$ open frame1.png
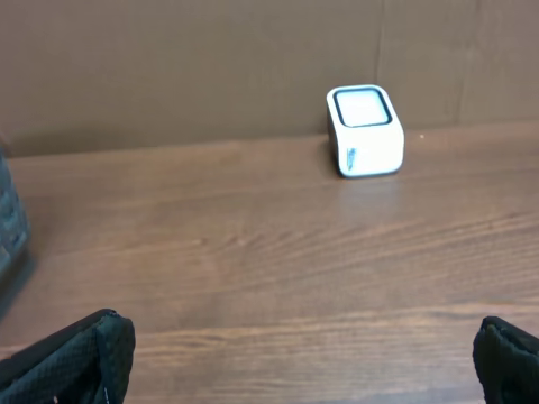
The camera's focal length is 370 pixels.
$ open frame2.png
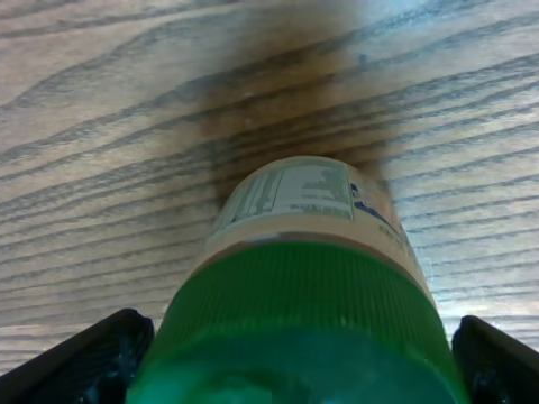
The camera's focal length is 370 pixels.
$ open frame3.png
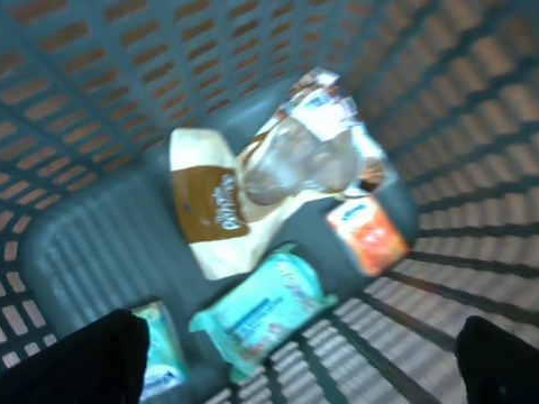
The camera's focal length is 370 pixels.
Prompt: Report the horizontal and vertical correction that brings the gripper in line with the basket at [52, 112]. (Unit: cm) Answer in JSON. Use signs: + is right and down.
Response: {"right_cm": -16.0, "down_cm": -2.2}

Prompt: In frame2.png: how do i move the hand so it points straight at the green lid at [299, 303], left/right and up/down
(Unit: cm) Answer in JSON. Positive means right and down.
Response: {"right_cm": 0.1, "down_cm": -3.0}

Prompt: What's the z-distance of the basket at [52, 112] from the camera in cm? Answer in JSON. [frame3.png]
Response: {"value_cm": 23.4}

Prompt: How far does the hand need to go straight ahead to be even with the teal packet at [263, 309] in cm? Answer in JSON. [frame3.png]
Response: {"value_cm": 19.0}

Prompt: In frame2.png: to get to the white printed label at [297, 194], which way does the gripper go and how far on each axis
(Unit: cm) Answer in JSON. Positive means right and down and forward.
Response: {"right_cm": 0.0, "down_cm": -3.2, "forward_cm": 1.7}

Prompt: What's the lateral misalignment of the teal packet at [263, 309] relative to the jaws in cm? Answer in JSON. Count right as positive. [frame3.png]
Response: {"right_cm": -3.4}

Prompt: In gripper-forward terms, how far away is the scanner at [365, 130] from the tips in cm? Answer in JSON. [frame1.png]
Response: {"value_cm": 40.5}

